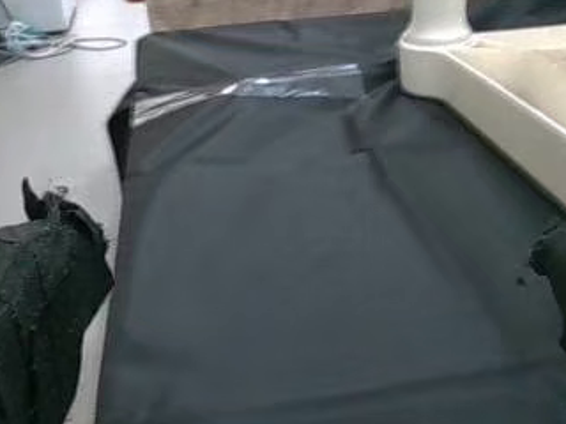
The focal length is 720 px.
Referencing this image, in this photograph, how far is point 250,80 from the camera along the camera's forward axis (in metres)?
0.576

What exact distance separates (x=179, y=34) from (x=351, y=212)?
44.1 centimetres

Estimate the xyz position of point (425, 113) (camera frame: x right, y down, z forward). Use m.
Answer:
(0.098, -0.068, 0.493)

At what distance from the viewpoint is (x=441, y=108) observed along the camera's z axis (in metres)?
0.498

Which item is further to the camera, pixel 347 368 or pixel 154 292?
pixel 154 292

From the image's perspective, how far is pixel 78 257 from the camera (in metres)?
0.097

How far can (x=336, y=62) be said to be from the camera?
0.615 m

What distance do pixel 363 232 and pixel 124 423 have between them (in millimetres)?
151

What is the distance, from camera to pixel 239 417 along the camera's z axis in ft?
0.810

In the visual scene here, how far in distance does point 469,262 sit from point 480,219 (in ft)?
0.136

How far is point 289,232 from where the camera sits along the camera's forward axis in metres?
0.356

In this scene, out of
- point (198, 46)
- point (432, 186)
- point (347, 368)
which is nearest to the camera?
point (347, 368)

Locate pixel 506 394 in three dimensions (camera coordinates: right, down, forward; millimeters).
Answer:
(75, 61, 248)

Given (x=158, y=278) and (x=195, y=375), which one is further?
(x=158, y=278)

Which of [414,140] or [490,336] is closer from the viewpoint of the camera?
[490,336]

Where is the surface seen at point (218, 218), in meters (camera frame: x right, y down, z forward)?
(-0.033, 0.003, 0.374)

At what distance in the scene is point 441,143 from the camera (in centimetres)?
44.4

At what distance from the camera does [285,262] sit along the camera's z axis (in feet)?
1.087

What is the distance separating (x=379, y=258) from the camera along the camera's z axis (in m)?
0.330

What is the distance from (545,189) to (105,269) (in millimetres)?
322

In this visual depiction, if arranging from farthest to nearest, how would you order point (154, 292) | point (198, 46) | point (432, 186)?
point (198, 46), point (432, 186), point (154, 292)

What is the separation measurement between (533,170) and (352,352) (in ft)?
0.592

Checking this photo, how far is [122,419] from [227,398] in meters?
0.036
